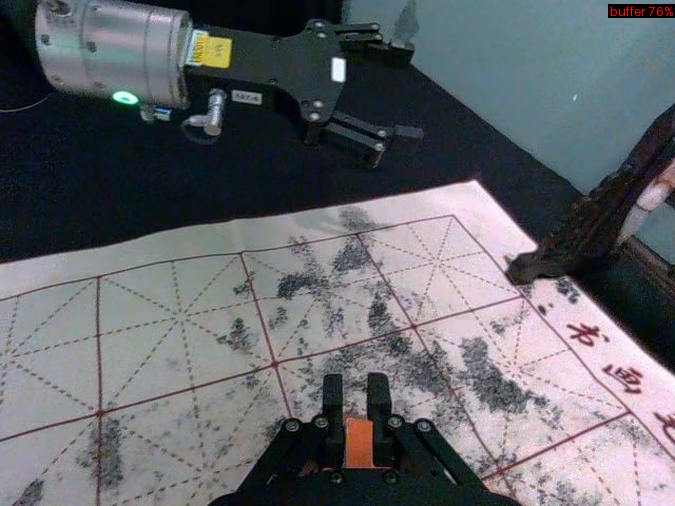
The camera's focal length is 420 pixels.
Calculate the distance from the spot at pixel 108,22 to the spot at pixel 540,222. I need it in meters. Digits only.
0.365

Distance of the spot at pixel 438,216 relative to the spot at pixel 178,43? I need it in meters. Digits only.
0.245

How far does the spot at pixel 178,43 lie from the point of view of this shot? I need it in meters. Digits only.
0.234

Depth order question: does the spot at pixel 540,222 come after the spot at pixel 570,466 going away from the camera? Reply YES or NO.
YES.

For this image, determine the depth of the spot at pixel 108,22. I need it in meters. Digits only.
0.226

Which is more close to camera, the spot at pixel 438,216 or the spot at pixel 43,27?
spot at pixel 43,27

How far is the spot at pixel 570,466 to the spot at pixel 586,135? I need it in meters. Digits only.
0.323

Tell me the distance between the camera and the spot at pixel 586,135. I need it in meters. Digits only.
0.411

